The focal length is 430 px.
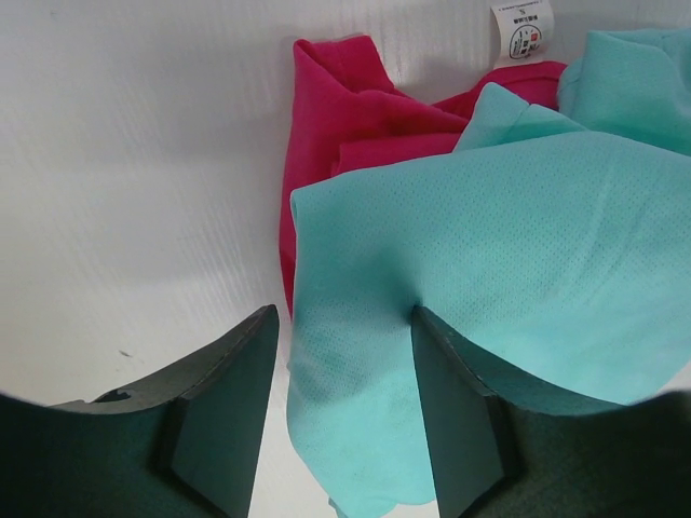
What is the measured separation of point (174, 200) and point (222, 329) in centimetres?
8.2

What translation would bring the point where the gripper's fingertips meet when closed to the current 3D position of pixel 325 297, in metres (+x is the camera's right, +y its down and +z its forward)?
(-0.006, -0.007, -0.009)

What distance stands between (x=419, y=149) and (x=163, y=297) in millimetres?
161

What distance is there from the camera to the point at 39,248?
21.2cm

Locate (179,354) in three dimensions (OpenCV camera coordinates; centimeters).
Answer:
(-10.2, 5.3, 25.4)

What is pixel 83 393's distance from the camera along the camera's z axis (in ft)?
0.849

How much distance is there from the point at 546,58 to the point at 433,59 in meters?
0.056

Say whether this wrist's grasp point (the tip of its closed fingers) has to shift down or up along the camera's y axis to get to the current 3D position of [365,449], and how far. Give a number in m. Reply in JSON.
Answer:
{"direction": "down", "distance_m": 0.058}

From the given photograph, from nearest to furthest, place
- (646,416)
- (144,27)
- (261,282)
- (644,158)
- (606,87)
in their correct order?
(646,416) → (644,158) → (606,87) → (144,27) → (261,282)

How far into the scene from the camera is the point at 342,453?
170mm

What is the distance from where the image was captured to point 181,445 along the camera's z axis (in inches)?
2.60

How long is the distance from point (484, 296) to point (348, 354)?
0.168 feet

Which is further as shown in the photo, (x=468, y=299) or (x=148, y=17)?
(x=148, y=17)

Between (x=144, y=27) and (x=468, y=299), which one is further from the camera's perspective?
(x=144, y=27)

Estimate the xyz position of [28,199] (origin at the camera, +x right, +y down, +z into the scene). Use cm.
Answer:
(-15.2, -3.2, 20.0)

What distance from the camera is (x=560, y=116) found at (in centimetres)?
14.6

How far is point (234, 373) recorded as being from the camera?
95 millimetres

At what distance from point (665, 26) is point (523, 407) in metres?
0.229

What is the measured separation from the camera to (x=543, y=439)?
50 mm

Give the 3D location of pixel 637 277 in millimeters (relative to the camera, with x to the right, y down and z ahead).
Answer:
(96, 4, 139)

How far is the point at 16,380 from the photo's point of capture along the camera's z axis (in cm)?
24.8

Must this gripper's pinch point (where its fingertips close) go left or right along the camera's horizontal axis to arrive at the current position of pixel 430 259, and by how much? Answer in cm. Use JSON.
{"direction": "right", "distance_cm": 2.8}

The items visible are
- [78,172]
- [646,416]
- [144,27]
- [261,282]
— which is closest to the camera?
[646,416]

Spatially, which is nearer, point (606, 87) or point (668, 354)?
point (606, 87)

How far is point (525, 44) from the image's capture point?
18.9 cm

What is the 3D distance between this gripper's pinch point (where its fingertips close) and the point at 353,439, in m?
0.056

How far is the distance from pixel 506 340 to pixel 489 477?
0.093 m
